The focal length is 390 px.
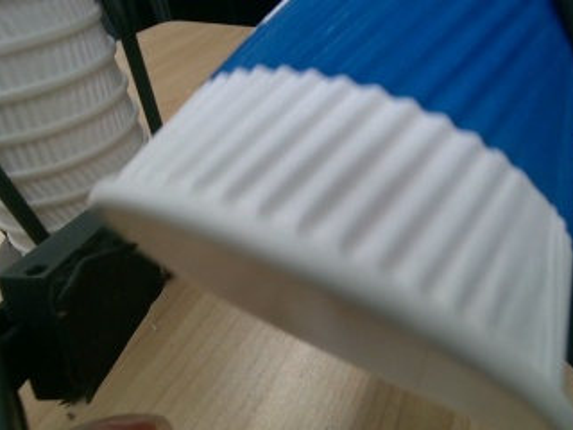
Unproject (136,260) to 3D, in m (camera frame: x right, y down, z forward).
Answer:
(-0.031, 0.009, 0.082)

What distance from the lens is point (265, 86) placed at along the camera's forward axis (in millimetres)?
60

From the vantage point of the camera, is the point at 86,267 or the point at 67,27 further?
the point at 67,27

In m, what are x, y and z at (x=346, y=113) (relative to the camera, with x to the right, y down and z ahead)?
(0.009, -0.014, 0.055)

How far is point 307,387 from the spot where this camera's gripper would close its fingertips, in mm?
72

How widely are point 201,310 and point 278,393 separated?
2.18 inches

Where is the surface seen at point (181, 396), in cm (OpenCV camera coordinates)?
(-4.1, 7.2, 15.5)

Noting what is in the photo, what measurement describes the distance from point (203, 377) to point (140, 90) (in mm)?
125

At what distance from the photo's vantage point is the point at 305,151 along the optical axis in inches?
2.13

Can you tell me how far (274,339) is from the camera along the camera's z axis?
169 mm

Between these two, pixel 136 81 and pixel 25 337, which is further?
pixel 136 81

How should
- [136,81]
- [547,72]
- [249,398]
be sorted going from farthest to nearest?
[136,81]
[249,398]
[547,72]

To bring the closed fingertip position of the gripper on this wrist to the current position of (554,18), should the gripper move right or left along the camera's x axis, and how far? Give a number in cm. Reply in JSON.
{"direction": "right", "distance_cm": 2.7}

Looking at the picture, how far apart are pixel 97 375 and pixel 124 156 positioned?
122mm

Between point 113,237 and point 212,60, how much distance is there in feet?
1.386

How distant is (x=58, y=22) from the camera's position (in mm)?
137

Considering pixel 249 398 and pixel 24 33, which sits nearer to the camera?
pixel 24 33

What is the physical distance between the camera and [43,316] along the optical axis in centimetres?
6.4

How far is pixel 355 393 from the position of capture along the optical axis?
0.148 metres

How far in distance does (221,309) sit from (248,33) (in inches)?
17.55

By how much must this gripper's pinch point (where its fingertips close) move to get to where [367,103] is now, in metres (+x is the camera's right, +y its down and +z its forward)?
(-0.004, -0.024, -0.057)

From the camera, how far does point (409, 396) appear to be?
14.5cm

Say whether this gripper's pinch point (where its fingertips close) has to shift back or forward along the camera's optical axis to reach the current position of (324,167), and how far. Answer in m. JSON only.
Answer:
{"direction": "back", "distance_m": 0.060}

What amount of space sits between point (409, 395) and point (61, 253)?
0.130 meters

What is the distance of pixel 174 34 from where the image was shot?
0.546m

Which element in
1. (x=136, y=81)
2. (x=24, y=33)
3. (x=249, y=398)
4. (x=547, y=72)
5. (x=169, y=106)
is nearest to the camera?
(x=547, y=72)

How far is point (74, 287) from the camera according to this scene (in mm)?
66
